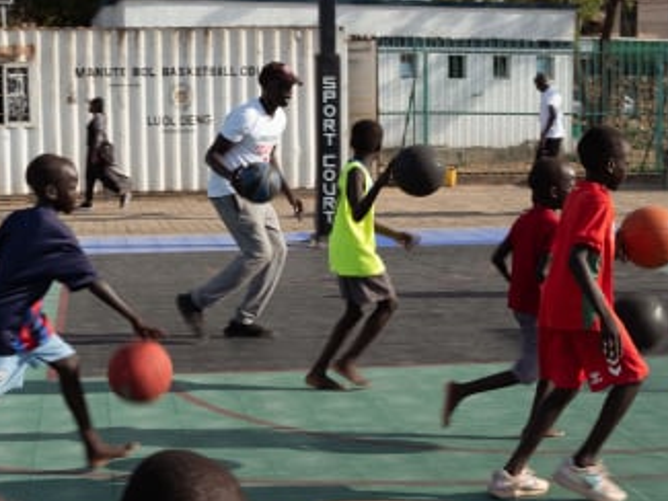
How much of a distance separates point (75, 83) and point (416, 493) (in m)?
17.7

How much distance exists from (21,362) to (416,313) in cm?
538

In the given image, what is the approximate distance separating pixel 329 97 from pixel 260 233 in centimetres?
699

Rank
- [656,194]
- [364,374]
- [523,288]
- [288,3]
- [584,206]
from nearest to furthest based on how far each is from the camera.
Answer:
[584,206] < [523,288] < [364,374] < [656,194] < [288,3]

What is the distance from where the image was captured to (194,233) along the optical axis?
1722cm

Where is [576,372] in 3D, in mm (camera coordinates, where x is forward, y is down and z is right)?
(5412, 523, 1031)

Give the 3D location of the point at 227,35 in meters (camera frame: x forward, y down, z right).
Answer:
(22.69, -3.94, -1.96)

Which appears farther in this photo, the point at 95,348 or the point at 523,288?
the point at 95,348

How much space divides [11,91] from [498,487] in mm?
18021

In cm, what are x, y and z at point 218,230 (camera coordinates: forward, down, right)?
(1750, -28, -163)

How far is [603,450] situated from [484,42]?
25.2 m

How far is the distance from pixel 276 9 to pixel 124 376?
927 inches

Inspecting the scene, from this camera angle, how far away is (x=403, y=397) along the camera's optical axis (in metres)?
7.79

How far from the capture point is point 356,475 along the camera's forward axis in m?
6.14

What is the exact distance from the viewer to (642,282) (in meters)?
12.5

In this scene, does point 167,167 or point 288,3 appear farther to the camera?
point 288,3

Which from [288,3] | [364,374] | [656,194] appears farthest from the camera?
[288,3]

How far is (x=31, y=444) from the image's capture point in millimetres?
6621

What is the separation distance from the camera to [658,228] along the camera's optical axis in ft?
22.0

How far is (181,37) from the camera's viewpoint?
74.2 ft

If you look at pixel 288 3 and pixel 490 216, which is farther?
pixel 288 3

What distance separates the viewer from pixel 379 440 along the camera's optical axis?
6.80 metres

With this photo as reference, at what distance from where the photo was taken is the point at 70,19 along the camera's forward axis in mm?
36413
